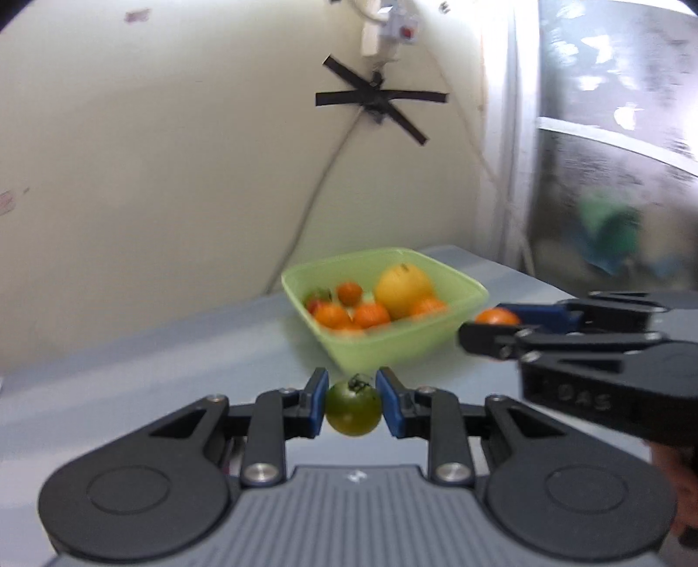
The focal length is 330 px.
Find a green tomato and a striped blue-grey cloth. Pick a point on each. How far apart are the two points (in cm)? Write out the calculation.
Green tomato: at (353, 408), depth ≈ 13.1 cm
Striped blue-grey cloth: at (152, 362), depth ≈ 29.8 cm
Gap in the image plane ≈ 22.0 cm
Depth gap = 29.8 - 13.1 = 16.7 cm
Distance = √(gap in the image plane² + depth gap²) = √(22.0² + 16.7²) = 27.6 cm
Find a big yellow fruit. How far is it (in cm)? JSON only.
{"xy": [404, 289], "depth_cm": 32.1}
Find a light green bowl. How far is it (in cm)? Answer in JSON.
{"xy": [387, 343], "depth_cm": 25.8}
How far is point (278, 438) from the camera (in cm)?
7.5
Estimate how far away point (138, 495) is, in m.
0.045
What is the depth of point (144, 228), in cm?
31.5
